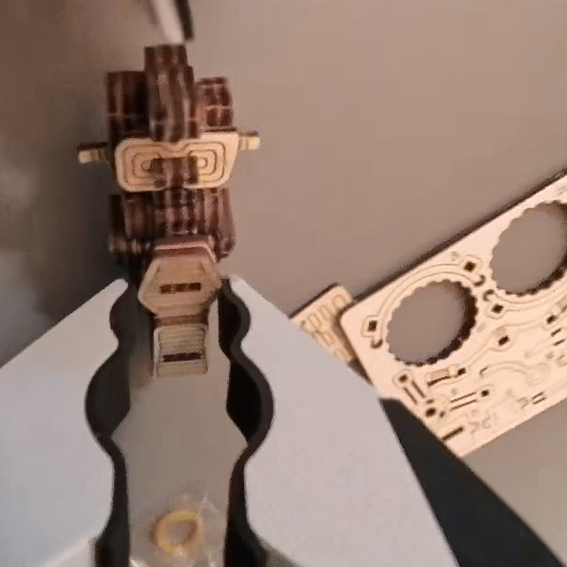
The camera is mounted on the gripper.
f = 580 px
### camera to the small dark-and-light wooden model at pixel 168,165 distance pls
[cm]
The camera is 12.0 cm from the small dark-and-light wooden model at pixel 168,165.

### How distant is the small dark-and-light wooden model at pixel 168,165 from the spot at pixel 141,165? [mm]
I'd say 6 mm.

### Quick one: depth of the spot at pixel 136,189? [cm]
12.2 cm from the camera.

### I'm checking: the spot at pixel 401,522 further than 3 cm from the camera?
yes

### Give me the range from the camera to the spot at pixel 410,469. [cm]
The spot at pixel 410,469 sits about 8.3 cm away.

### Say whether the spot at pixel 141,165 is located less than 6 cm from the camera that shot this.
no

